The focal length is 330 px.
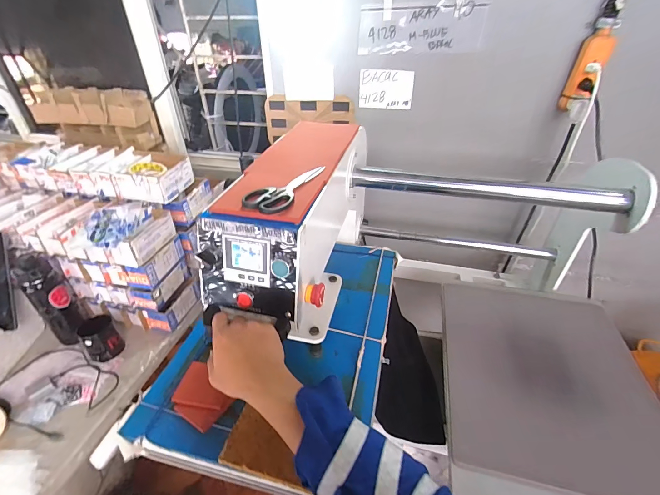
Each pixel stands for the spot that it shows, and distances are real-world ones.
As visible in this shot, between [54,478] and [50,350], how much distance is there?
1.346 feet

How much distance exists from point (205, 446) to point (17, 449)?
0.531 meters

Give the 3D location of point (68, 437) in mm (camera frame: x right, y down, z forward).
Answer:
(-595, 434, 744)

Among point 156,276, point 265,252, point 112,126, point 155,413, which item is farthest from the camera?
point 112,126

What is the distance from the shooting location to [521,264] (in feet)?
3.967

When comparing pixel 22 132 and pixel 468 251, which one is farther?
pixel 22 132

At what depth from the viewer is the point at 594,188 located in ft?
2.627

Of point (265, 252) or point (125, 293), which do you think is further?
point (125, 293)

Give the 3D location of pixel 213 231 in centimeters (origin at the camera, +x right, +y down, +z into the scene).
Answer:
(-17.0, -2.3, 47.6)

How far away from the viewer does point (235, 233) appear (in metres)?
0.467

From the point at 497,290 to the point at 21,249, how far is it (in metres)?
1.291

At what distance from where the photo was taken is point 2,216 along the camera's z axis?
0.891 metres

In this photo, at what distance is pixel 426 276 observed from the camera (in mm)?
1218

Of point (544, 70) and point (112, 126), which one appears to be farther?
point (112, 126)

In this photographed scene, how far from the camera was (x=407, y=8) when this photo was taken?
85.4 cm

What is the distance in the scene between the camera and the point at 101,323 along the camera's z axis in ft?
2.902

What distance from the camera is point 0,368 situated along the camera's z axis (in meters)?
0.857

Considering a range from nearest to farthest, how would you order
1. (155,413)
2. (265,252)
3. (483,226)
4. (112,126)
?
(265,252)
(155,413)
(112,126)
(483,226)

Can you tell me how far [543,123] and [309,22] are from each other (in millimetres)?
739

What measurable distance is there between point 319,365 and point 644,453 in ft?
1.950

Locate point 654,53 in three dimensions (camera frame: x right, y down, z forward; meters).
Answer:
(1.006, -0.600, 1.010)

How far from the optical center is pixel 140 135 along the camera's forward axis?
1.198 metres

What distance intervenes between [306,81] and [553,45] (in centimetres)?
68.7
